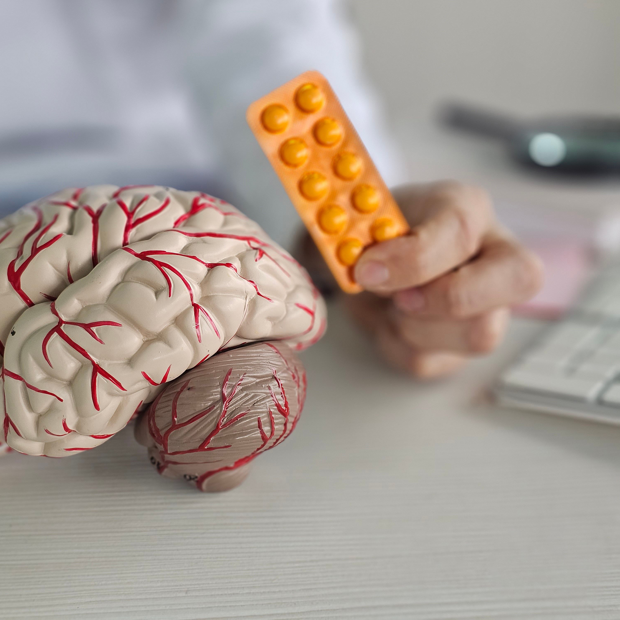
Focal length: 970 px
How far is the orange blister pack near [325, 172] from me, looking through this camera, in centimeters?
40
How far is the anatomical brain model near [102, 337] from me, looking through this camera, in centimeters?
34
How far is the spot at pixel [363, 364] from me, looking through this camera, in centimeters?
49
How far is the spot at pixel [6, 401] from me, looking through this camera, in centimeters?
34
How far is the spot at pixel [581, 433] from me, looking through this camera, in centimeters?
43
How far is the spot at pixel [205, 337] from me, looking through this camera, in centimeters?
34
